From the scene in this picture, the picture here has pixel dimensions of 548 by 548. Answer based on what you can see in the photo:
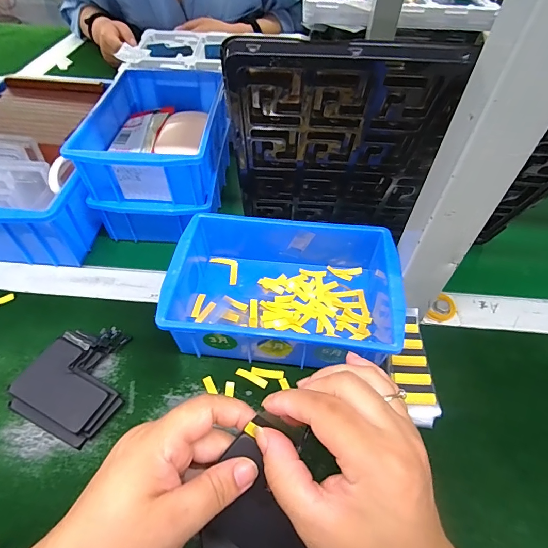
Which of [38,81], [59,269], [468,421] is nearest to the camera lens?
[468,421]

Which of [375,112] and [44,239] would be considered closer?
[375,112]

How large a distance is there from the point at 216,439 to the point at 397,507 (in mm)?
102

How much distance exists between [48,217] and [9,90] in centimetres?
31.2

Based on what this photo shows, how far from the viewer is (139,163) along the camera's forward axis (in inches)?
13.41

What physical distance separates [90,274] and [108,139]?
15.3 cm

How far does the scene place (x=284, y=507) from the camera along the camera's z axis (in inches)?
7.01

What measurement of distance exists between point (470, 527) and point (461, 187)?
0.785 feet

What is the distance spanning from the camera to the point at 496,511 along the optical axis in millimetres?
261

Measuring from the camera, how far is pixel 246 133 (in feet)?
0.956

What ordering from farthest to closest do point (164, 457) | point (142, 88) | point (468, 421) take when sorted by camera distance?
1. point (142, 88)
2. point (468, 421)
3. point (164, 457)

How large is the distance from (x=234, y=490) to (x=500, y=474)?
0.217 m

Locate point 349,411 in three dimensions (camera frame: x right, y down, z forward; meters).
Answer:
(0.037, 0.067, 0.177)

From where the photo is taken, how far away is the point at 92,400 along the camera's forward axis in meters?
0.286

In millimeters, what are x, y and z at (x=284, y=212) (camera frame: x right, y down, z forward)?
(12, -69, 405)

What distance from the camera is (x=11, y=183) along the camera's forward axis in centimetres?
38.2

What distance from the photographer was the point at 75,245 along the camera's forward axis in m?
0.388

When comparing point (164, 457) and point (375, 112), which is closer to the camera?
point (164, 457)

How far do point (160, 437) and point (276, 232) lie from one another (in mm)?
228

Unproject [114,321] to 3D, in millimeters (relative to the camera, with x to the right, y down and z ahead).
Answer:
(-160, 48, 361)

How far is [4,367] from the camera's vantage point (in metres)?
0.324

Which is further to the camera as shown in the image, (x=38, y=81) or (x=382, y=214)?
(x=38, y=81)

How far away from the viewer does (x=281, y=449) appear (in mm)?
189
